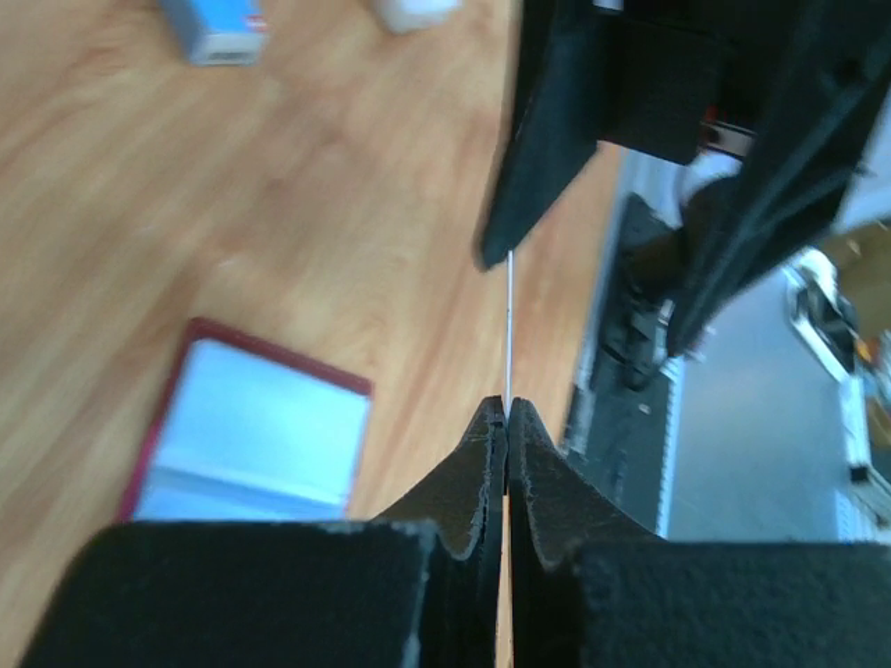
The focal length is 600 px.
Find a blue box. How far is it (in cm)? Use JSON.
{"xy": [220, 45], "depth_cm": 33.1}
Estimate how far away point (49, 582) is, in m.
0.233
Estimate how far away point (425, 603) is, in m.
0.032
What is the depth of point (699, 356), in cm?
62.5
